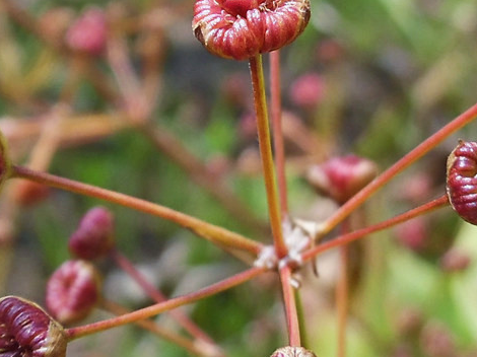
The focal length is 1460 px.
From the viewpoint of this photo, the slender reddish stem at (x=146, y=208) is 7.0 centimeters away.
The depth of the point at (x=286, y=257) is 7.2 centimeters.
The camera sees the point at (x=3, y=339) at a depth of 6.9 centimeters.
